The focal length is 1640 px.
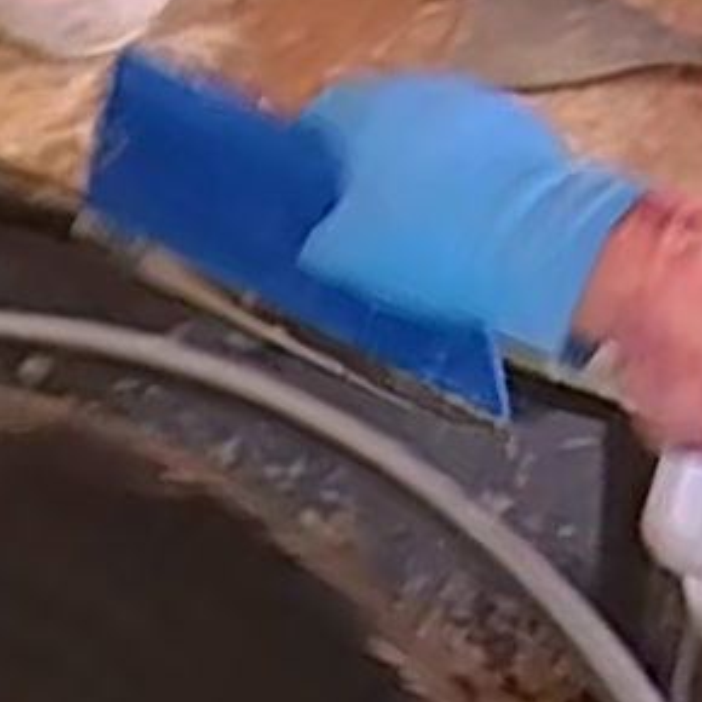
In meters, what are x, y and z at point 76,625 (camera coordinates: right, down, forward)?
(-0.094, 0.095, 0.588)

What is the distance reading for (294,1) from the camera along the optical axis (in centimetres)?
85.5

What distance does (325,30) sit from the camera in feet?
2.727

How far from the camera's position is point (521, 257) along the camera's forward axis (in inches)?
18.84

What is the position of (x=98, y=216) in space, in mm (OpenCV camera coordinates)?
(-100, -54, 662)

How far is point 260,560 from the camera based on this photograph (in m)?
0.593

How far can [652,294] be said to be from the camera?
17.73 inches

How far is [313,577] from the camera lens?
1.913 feet

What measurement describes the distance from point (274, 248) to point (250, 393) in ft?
0.373

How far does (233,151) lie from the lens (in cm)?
57.6

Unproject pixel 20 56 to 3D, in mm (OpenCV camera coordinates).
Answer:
(-163, -146, 823)

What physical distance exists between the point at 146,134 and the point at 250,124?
44 mm

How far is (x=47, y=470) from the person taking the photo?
630 mm

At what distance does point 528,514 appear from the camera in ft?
4.240

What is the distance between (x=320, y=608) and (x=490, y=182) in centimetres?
17.1
